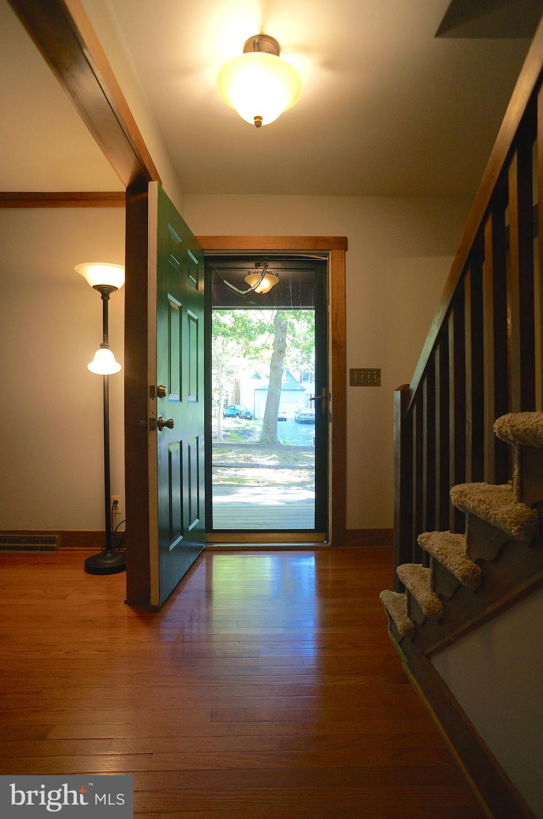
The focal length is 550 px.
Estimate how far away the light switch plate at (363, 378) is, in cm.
372.6
